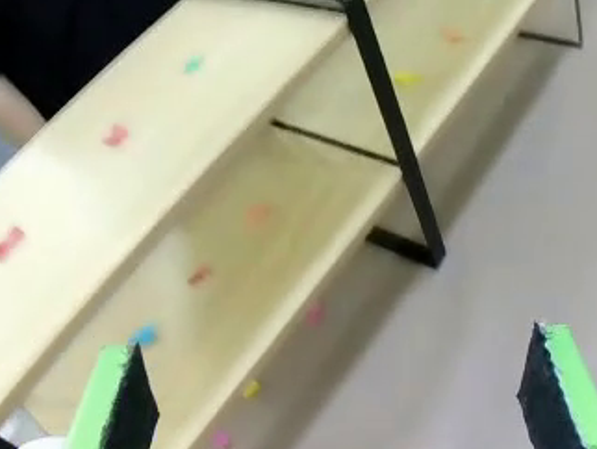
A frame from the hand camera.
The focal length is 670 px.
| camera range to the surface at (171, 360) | 0.584 metres |
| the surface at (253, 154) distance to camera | 0.725 metres |
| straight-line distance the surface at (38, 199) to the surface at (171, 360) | 0.189 metres |
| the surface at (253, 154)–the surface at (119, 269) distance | 0.330 metres |
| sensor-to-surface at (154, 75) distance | 0.542 metres |
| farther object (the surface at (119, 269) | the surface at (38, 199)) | the surface at (38, 199) |
